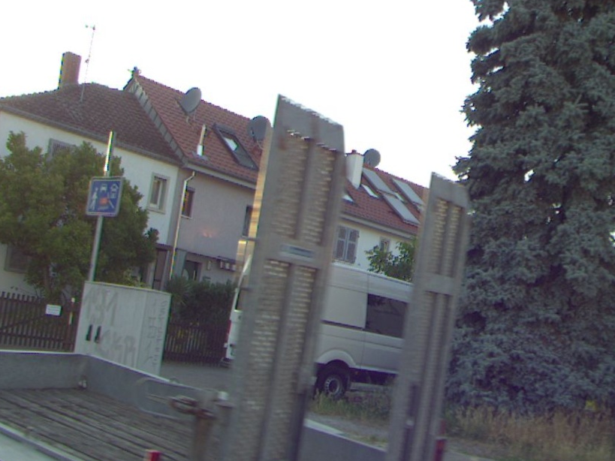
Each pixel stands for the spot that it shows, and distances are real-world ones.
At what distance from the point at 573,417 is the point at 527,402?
2.27 feet

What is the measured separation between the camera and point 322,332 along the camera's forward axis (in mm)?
2760

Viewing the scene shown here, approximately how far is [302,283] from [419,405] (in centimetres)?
124

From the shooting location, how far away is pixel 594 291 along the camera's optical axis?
32.6 ft

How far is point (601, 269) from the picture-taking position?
1009 centimetres

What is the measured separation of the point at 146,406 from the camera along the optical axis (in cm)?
537

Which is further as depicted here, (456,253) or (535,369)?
(535,369)

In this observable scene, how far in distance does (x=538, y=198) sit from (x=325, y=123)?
8943mm

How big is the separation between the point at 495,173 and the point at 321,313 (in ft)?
32.1

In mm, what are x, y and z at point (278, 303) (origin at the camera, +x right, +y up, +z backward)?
(-105, -269, -2851)

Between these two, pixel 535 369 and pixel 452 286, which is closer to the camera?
pixel 452 286

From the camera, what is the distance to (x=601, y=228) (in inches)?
403

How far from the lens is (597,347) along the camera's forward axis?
1042cm

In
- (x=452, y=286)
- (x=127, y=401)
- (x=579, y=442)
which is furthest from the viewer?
(x=579, y=442)

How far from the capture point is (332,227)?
9.95 feet

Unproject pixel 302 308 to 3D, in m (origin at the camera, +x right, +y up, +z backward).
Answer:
(-0.01, -0.30, -2.97)

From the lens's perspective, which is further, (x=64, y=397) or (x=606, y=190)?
(x=606, y=190)

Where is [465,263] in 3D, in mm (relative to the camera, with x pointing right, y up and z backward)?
(847, -169, -3919)

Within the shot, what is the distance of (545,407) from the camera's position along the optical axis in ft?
32.6

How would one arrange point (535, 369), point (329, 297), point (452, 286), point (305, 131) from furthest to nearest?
point (535, 369)
point (452, 286)
point (329, 297)
point (305, 131)

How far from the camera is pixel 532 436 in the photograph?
9512 mm

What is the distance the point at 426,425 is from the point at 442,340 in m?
0.46

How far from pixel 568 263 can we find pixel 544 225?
42.5 inches
